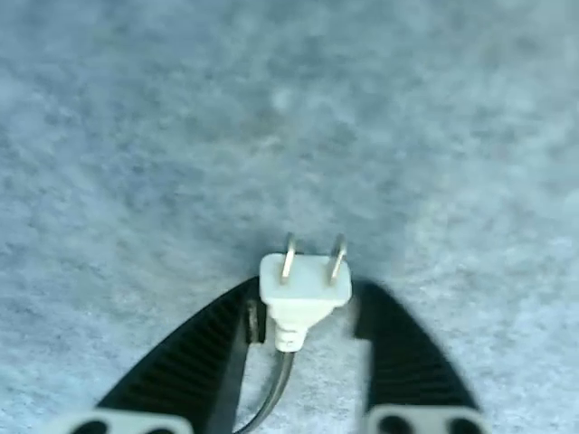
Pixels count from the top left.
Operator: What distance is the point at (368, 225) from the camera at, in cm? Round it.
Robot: About 10 cm
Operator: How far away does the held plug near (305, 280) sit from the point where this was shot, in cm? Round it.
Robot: About 10 cm
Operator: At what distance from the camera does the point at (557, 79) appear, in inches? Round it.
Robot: About 3 in
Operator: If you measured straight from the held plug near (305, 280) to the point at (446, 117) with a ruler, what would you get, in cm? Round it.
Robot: About 5 cm
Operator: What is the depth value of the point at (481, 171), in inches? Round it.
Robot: About 3 in
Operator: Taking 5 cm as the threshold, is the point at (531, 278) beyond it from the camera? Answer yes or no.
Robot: Yes
